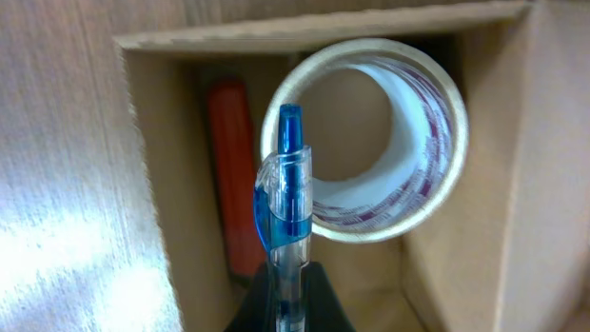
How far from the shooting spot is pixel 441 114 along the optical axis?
0.463 feet

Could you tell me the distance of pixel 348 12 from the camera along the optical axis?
191mm

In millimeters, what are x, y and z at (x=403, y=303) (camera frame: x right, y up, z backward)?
(84, -108, -242)

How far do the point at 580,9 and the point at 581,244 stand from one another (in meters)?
0.151

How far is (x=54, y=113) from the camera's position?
0.194m

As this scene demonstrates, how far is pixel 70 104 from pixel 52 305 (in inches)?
6.20

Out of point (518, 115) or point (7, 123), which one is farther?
point (7, 123)

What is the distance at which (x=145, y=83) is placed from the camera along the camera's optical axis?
0.114m

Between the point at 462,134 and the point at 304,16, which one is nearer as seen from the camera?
the point at 462,134

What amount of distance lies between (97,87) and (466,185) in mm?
219

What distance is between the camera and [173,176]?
0.443ft

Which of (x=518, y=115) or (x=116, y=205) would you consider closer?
(x=518, y=115)

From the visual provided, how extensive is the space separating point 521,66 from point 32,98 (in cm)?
25.9

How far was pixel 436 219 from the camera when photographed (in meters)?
0.182

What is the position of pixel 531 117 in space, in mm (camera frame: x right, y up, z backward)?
(88, 18, -115)

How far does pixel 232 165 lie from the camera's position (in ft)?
0.666

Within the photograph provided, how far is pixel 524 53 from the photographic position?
10.6 centimetres

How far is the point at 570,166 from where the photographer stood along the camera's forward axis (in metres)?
0.150

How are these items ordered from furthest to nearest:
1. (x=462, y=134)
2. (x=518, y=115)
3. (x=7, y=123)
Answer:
(x=7, y=123), (x=462, y=134), (x=518, y=115)

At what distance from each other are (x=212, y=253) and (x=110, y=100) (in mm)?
117

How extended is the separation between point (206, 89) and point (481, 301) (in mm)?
191

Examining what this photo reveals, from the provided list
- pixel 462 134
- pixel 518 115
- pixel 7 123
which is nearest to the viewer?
pixel 518 115

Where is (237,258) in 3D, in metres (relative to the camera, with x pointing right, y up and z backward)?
(-0.040, -0.065, -0.217)
